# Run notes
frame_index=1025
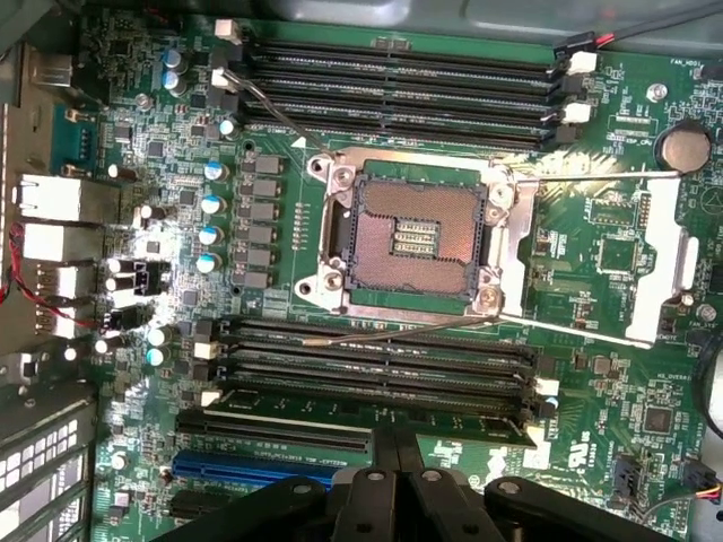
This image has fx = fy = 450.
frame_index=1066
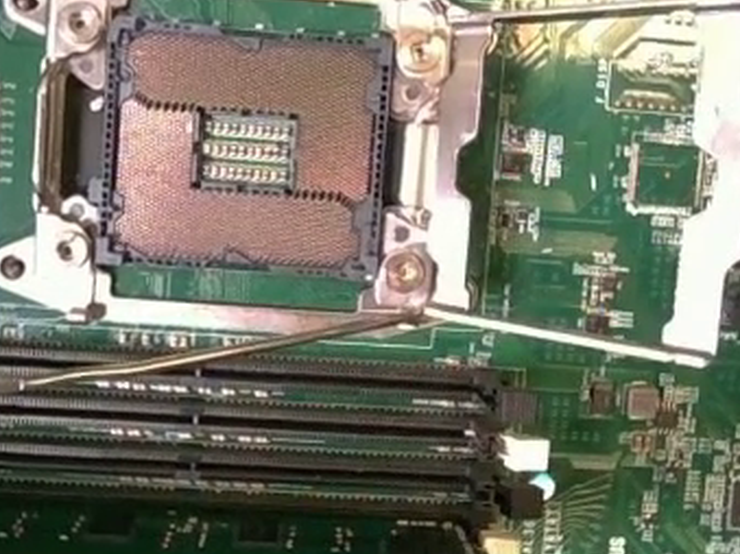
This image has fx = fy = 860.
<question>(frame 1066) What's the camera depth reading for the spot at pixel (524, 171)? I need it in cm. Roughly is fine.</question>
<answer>Roughly 19 cm from the viewpoint.</answer>
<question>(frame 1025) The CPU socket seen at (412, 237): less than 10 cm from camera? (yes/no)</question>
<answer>No.</answer>
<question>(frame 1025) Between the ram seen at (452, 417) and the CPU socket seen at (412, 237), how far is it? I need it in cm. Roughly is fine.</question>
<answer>That's roughly 8 cm.</answer>
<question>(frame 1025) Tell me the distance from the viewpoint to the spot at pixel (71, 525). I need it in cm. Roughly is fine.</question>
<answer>The spot at pixel (71, 525) sits about 21 cm away.</answer>
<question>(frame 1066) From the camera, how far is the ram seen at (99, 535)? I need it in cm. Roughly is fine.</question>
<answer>Roughly 17 cm.</answer>
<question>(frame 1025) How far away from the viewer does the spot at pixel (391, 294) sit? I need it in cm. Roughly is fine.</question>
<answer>20 cm from the camera.</answer>
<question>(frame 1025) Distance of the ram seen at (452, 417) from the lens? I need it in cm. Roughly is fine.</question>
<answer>I'd estimate 19 cm.</answer>
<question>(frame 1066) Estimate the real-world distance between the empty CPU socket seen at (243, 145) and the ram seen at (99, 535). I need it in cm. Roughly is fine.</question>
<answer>Roughly 8 cm in a straight line.</answer>
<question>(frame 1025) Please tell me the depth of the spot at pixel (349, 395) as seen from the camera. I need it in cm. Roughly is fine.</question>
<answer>Roughly 21 cm.</answer>
